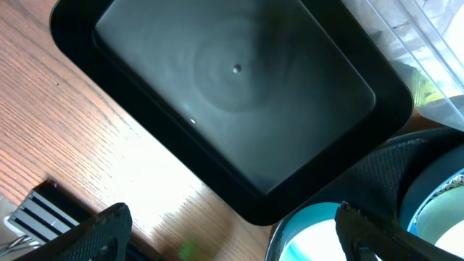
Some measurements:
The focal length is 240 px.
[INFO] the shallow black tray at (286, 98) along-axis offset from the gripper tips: 15.8 centimeters.
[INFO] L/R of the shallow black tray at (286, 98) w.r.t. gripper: Right.
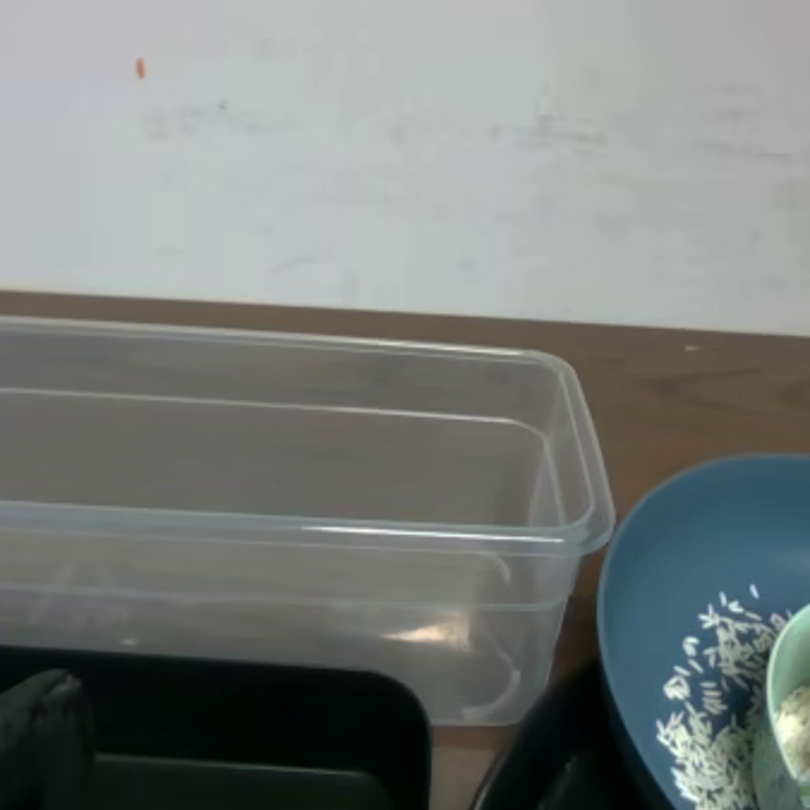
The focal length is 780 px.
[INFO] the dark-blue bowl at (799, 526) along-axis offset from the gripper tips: 21.2 centimeters.
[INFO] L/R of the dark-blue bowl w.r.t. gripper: Right.
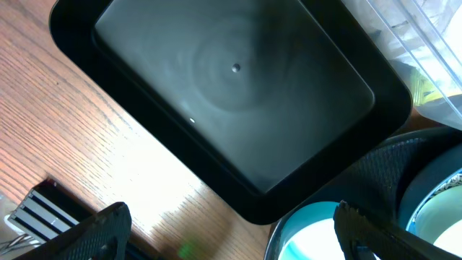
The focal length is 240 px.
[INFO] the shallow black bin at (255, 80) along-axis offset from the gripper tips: 16.2 centimeters.
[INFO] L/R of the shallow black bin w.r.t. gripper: Right.
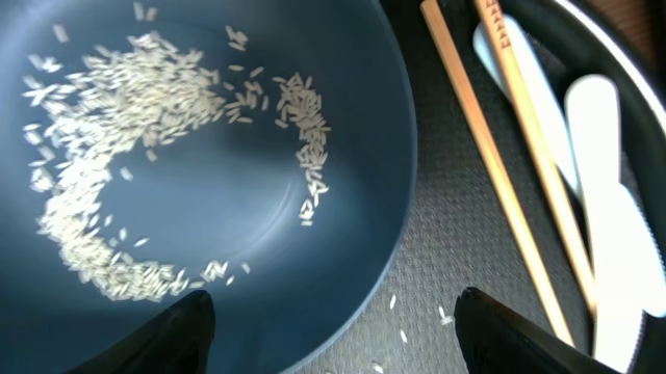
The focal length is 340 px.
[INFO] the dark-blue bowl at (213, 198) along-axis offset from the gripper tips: 7.4 centimeters.
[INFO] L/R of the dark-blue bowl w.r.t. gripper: Left.
